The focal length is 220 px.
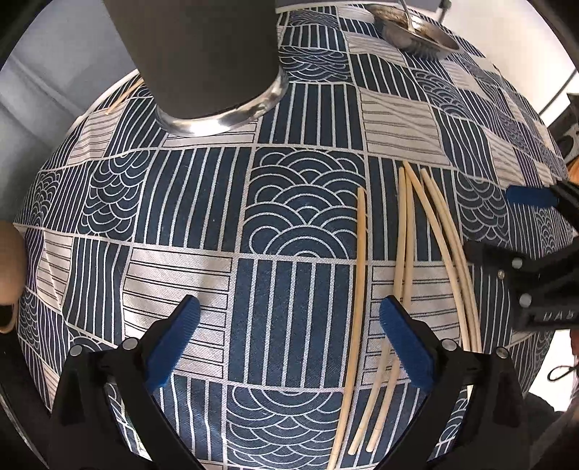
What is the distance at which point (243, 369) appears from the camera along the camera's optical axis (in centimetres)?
10.3

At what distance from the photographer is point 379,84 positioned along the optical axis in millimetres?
158

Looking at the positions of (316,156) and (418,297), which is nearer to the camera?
(418,297)

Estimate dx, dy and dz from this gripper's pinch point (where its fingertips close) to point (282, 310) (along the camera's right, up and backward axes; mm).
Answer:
(-3, -4, 19)

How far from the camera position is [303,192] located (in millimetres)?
129

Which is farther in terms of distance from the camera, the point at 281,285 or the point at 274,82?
the point at 274,82

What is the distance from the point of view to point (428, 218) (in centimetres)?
12.4

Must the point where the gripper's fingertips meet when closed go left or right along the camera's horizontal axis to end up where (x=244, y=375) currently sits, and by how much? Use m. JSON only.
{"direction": "left", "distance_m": 0.024}

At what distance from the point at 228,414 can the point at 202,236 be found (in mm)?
108

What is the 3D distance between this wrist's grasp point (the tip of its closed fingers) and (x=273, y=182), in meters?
0.067

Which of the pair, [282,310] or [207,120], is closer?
[282,310]

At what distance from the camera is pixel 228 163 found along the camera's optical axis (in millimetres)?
134

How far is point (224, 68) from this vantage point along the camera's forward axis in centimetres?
10.1

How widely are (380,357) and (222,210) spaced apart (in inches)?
4.92

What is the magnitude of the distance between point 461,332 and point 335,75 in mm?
228

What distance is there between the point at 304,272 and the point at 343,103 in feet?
0.432

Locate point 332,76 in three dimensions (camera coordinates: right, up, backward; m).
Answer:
(0.040, 0.142, -0.159)

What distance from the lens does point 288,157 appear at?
13.5 cm

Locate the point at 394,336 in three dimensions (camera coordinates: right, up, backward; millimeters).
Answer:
(49, -47, -87)

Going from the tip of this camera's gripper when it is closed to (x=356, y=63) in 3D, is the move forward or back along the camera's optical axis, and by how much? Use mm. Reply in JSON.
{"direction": "forward", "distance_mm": 36}

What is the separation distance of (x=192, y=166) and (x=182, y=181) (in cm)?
1.2

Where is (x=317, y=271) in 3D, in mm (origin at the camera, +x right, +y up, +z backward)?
(16, -19, -117)

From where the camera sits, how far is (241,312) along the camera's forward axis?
11.2cm

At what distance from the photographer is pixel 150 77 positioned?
0.095 metres

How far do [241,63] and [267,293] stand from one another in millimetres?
137
